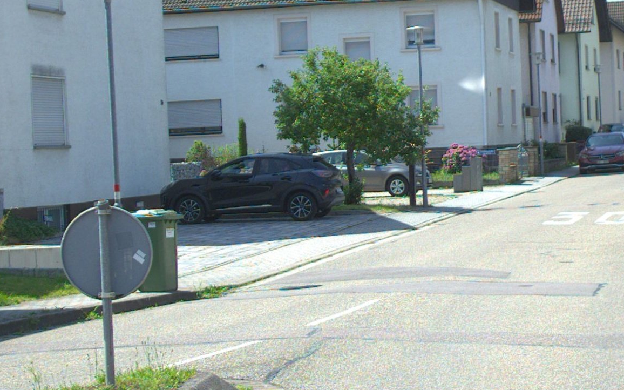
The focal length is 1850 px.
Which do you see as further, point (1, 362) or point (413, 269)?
point (413, 269)

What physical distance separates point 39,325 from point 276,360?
6.03 metres

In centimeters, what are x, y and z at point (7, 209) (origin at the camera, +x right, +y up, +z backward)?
(-575, -28, -3516)

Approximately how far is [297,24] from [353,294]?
155 ft

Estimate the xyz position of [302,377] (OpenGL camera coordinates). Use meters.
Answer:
(-0.07, -1.37, -13.98)

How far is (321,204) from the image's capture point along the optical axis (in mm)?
41020

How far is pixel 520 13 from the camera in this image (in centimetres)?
7200

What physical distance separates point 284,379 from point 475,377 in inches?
57.6

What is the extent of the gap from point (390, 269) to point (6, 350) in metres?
9.72

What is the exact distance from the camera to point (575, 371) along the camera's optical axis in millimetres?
14390

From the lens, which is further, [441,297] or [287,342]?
[441,297]

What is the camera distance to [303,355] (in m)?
15.2

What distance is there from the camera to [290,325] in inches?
732

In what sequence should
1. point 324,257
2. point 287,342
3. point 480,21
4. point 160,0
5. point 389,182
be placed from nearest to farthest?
point 287,342 → point 324,257 → point 160,0 → point 389,182 → point 480,21

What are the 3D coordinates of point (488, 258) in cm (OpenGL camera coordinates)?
(268, -96, -2808)

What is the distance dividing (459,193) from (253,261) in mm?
21836

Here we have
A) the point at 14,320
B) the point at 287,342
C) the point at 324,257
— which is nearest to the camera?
the point at 287,342

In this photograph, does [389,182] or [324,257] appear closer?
[324,257]

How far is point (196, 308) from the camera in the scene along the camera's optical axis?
2274cm

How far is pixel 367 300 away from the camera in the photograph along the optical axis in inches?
849

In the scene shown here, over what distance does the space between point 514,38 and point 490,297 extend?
50.2 metres

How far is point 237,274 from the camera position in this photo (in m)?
28.3

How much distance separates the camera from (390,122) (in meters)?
44.6
